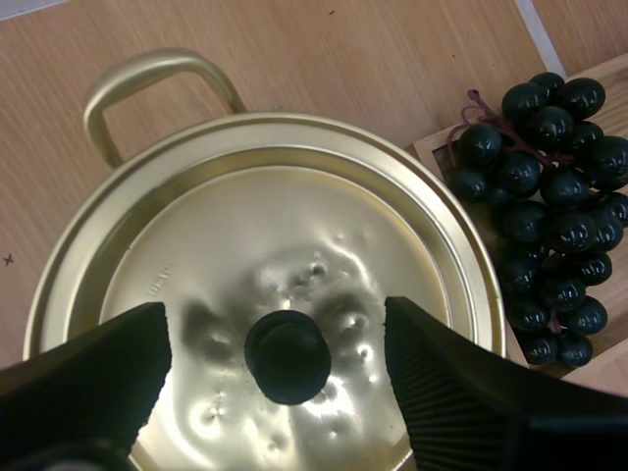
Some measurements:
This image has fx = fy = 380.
I'm wondering how far the surface at (91, 320) is from the surface at (372, 250). (Unit: cm)
11

Depth of the surface at (372, 250) from the viewer, in cm?
15

Is the surface at (594, 64) set back farther from the camera than the surface at (78, 395)? Return a boolean.
True

What's the distance from my viewpoint to the surface at (451, 397), in cm?
7

Quick check: how far is the surface at (549, 46) from the surface at (451, 397), in cm?
28

Between the surface at (78, 395) and the surface at (594, 64), how far is it, in cm?
34

